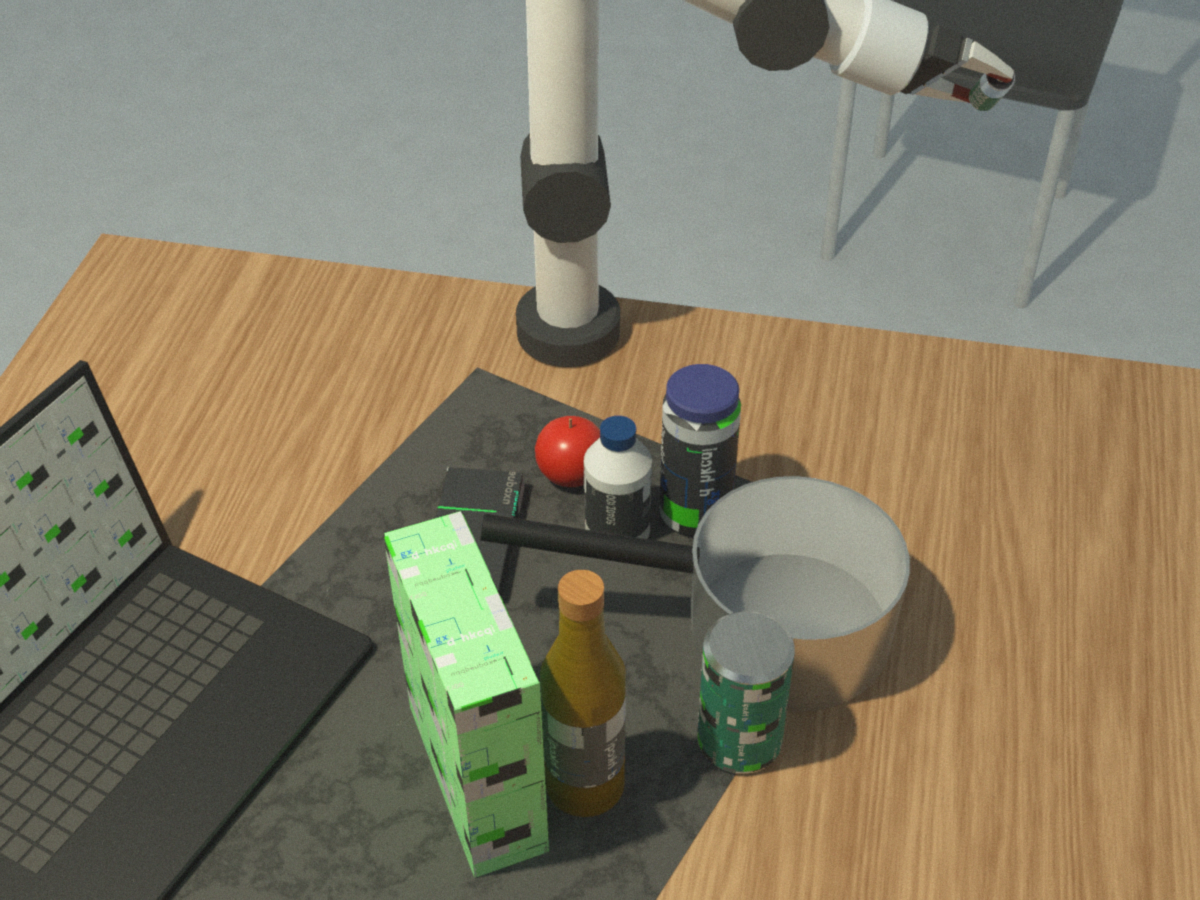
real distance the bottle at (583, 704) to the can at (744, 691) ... 4.9 inches
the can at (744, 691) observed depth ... 43.3 inches
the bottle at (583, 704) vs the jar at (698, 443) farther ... The jar
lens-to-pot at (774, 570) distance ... 51.9 inches
